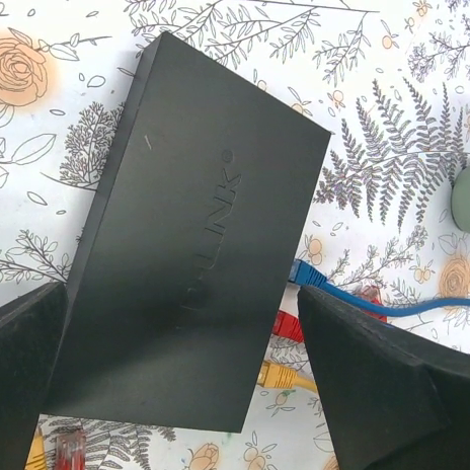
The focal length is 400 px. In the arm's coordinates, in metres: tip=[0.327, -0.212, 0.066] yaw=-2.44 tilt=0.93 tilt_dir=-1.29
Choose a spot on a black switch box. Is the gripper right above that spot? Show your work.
Black switch box: at (198, 215)
Spot straight below the gripper: (162, 288)
Gap right in the image ≈ 0.015 m
Gap up in the image ≈ 0.030 m
Image right, in the arm's axes = (cos(yaw), sin(yaw)) = (cos(-2.44), sin(-2.44)) = (-0.764, -0.645)
Image up, in the arm's axes = (-sin(yaw), cos(yaw)) = (0.645, -0.764)
Move = gap right · image right + gap up · image up = 0.015 · (-0.764, -0.645) + 0.030 · (0.645, -0.764) = (0.008, -0.033) m
Goal = tip + move = (0.327, -0.212) + (0.008, -0.033) = (0.335, -0.245) m
Distance to move = √(0.008² + (-0.033)²) = 0.034 m
Lined up (within 0.02 m)? 0.034 ≥ 0.02, so no
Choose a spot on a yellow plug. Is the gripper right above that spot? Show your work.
Yellow plug: at (275, 375)
Spot straight below the gripper: (162, 288)
Gap right in the image ≈ 0.071 m
Gap up in the image ≈ -0.054 m
Image right, in the arm's axes = (cos(yaw), sin(yaw)) = (cos(-2.44), sin(-2.44)) = (-0.764, -0.645)
Image up, in the arm's axes = (-sin(yaw), cos(yaw)) = (0.645, -0.764)
Move = gap right · image right + gap up · image up = 0.071 · (-0.764, -0.645) + (-0.054) · (0.645, -0.764) = (-0.089, -0.005) m
Goal = tip + move = (0.327, -0.212) + (-0.089, -0.005) = (0.238, -0.217) m
Distance to move = √((-0.089)² + (-0.005)²) = 0.089 m
Lined up (within 0.02 m)? 0.089 ≥ 0.02, so no
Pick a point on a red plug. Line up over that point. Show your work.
Red plug: at (69, 448)
Spot straight below the gripper: (162, 288)
Gap right in the image ≈ -0.032 m
Gap up in the image ≈ -0.075 m
Image right, in the arm's axes = (cos(yaw), sin(yaw)) = (cos(-2.44), sin(-2.44)) = (-0.764, -0.645)
Image up, in the arm's axes = (-sin(yaw), cos(yaw)) = (0.645, -0.764)
Move = gap right · image right + gap up · image up = -0.032 · (-0.764, -0.645) + (-0.075) · (0.645, -0.764) = (-0.024, 0.078) m
Goal = tip + move = (0.327, -0.212) + (-0.024, 0.078) = (0.303, -0.134) m
Distance to move = √((-0.024)² + 0.078²) = 0.082 m
Lined up before the move (within 0.02 m)? 0.082 ≥ 0.02, so no
